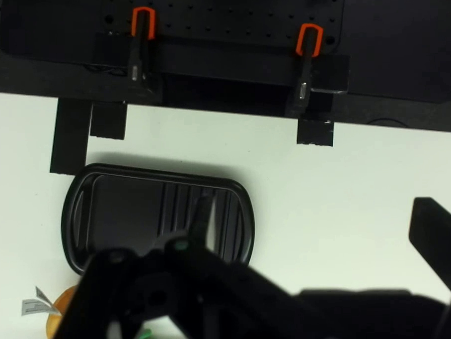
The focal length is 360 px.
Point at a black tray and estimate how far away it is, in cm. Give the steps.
Location: (130, 204)
Endpoints: (61, 220), (251, 208)
Size in the image = √((251 − 61)² + (220 − 208)²) = 190 px
Physical size ≈ 25.6 cm
Distance = focal length × physical size / size in the image = 360 × 25.6 / 190 = 48.5 cm
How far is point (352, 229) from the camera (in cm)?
50.9
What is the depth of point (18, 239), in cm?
51.9
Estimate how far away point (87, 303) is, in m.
0.090
